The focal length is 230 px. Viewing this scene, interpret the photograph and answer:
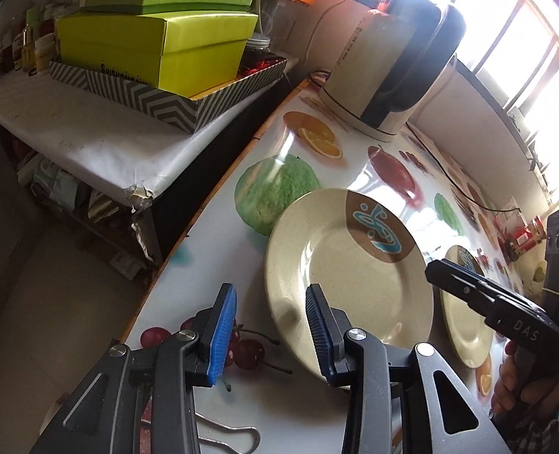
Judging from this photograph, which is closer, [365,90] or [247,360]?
[247,360]

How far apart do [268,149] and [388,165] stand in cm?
17.0

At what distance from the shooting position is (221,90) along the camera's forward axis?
18.1 cm

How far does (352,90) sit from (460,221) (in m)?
0.266

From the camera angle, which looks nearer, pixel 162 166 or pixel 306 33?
pixel 162 166

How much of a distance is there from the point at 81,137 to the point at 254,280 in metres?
0.203

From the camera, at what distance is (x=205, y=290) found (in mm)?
127

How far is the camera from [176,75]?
0.167 metres

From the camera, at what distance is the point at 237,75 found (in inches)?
10.82

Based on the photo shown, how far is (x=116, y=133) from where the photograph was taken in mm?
160

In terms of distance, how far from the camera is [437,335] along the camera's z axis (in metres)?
0.168

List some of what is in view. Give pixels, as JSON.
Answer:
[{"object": "binder clip", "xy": [232, 443]}]

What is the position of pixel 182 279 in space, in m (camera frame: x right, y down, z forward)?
(-0.056, 0.031, 0.125)

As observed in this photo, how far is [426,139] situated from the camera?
44.7 cm

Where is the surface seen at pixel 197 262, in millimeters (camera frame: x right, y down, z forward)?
(-50, 21, 134)

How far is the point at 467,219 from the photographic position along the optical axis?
323 mm

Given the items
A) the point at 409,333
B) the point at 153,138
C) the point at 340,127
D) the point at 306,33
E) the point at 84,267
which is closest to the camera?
the point at 409,333

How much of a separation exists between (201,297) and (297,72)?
470 mm
